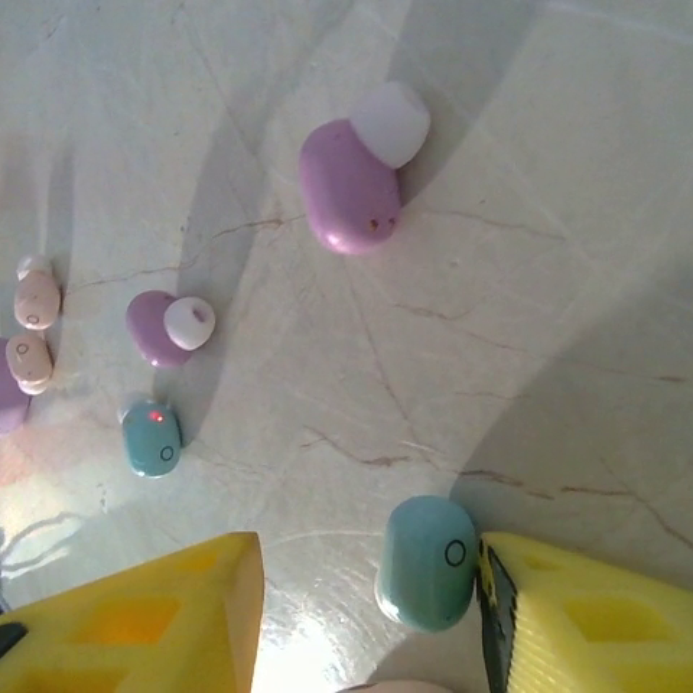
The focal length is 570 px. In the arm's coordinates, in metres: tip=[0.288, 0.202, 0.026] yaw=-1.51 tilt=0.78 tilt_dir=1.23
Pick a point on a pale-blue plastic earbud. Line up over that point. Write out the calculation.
Pale-blue plastic earbud: at (428, 563)
Going straight down, the gripper lands at: (386, 551)
Error right in the image ~ 0.008 m
Error up in the image ~ 0.001 m
Image right, in the arm's axes = (cos(yaw), sin(yaw)) = (cos(-1.51), sin(-1.51)) = (0.061, -0.998)
Image up, in the arm's axes = (-sin(yaw), cos(yaw)) = (0.998, 0.061)
Move = error right * image right + error up * image up = 0.008 * (0.061, -0.998) + 0.001 * (0.998, 0.061) = (0.001, -0.008) m
Target = tip + move = (0.288, 0.202) + (0.001, -0.008) = (0.289, 0.194) m
Length of the move = sqrt(0.001**2 + (-0.008)**2) = 0.008 m
Lined up before moving (within 0.02 m)? 0.008 < 0.02, so yes
